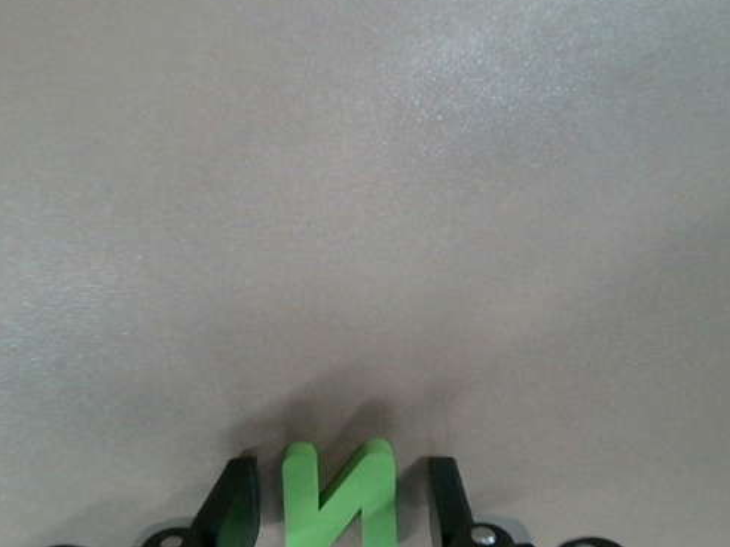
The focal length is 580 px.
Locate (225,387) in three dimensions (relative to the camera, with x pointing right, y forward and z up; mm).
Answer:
(-37, 155, -31)

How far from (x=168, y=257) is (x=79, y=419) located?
0.051 m

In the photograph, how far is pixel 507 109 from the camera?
0.149 meters

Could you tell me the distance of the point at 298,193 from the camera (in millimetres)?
151

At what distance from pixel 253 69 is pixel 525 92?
0.071m

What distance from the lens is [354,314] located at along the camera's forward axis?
0.505ft

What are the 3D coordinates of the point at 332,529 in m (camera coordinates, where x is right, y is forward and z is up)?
(-0.009, 0.150, -0.067)

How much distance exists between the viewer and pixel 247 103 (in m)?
0.148

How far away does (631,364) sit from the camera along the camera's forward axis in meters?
0.156

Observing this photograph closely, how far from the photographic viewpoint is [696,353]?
0.513 feet

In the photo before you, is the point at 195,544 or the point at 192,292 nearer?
the point at 195,544

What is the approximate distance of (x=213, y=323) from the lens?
15.4cm

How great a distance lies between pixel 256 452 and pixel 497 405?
6.7 cm

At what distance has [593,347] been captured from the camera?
15.6cm

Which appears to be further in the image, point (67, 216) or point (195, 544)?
point (67, 216)

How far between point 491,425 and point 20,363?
12.8cm

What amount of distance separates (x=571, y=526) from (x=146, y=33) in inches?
6.91

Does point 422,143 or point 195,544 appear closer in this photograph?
point 195,544

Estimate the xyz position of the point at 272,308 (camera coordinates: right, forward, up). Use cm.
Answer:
(-2.4, 15.3, -0.9)

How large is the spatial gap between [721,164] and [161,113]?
0.488 ft

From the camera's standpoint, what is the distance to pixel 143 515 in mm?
158
